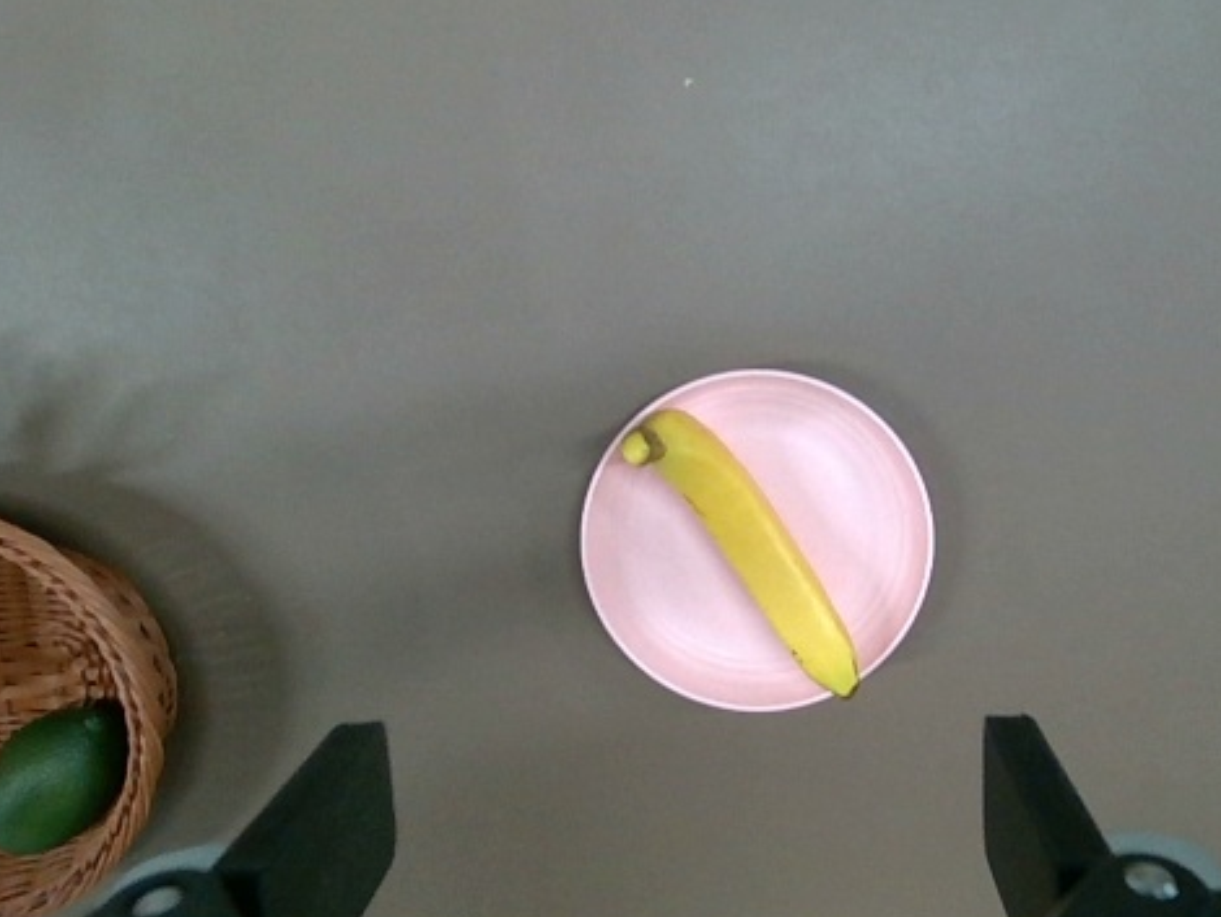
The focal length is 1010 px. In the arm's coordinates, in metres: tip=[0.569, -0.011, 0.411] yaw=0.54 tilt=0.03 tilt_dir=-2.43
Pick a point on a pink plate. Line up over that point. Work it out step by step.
Pink plate: pixel (837, 474)
Where the gripper would land: (750, 394)
Offset right in the picture ≈ 0.049 m
Offset up in the picture ≈ -0.047 m
Picture right, in the arm's axes = (cos(yaw), sin(yaw)) = (cos(0.54), sin(0.54)) = (0.858, 0.514)
Picture up, in the arm's axes = (-sin(yaw), cos(yaw)) = (-0.514, 0.858)
Move = offset right × picture right + offset up × picture up = 0.049 × (0.858, 0.514) + (-0.047) × (-0.514, 0.858) = (0.066, -0.015) m
Goal = tip + move = (0.569, -0.011) + (0.066, -0.015) = (0.635, -0.026) m
Distance to move = √(0.066² + (-0.015)²) = 0.068 m
Lined up before moving (within 0.02 m)? 0.068 ≥ 0.02, so no
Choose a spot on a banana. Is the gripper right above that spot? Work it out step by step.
Banana: pixel (671, 440)
Where the gripper would land: (750, 394)
Offset right in the picture ≈ -0.043 m
Offset up in the picture ≈ -0.022 m
Picture right, in the arm's axes = (cos(yaw), sin(yaw)) = (cos(0.54), sin(0.54)) = (0.858, 0.514)
Picture up, in the arm's axes = (-sin(yaw), cos(yaw)) = (-0.514, 0.858)
Move = offset right × picture right + offset up × picture up = -0.043 × (0.858, 0.514) + (-0.022) × (-0.514, 0.858) = (-0.026, -0.041) m
Goal = tip + move = (0.569, -0.011) + (-0.026, -0.041) = (0.543, -0.052) m
Distance to move = √((-0.026)² + (-0.041)²) = 0.049 m
Lined up (within 0.02 m)? 0.049 ≥ 0.02, so no
